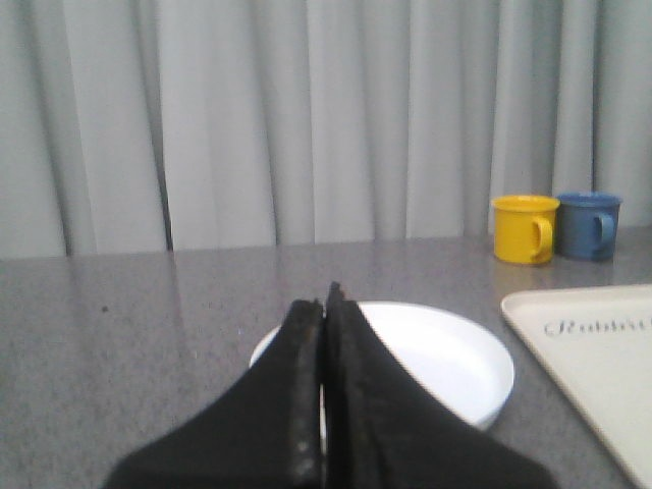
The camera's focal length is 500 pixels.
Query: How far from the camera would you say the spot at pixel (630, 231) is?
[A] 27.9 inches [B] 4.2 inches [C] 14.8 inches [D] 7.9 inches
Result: A
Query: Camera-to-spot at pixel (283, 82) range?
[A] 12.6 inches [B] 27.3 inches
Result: B
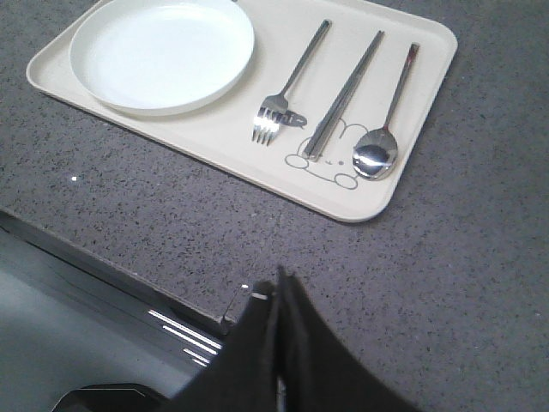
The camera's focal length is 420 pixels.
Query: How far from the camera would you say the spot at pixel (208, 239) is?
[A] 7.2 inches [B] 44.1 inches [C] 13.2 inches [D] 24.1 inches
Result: C
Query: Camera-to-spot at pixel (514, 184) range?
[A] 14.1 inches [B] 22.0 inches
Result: A
